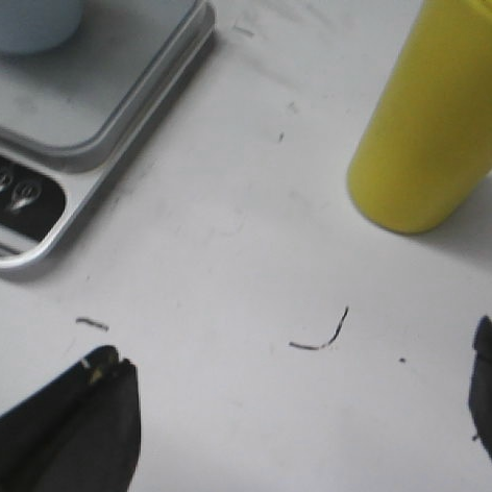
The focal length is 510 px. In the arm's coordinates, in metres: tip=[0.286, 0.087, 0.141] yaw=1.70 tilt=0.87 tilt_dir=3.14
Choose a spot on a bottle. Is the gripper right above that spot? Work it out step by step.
Bottle: pixel (483, 65)
Where the gripper would land: (261, 448)
Error right in the image ≈ 0.059 m
Error up in the image ≈ 0.100 m
Image right, in the arm's axes = (cos(yaw), sin(yaw)) = (cos(1.70), sin(1.70)) = (-0.129, 0.992)
Image up, in the arm's axes = (-sin(yaw), cos(yaw)) = (-0.992, -0.129)
Move = error right · image right + error up · image up = 0.059 · (-0.129, 0.992) + 0.100 · (-0.992, -0.129) = (-0.107, 0.046) m
Goal = tip + move = (0.286, 0.087) + (-0.107, 0.046) = (0.179, 0.133) m
Distance to move = √((-0.107)² + 0.046²) = 0.116 m
Lined up (within 0.02 m)? 0.116 ≥ 0.02, so no
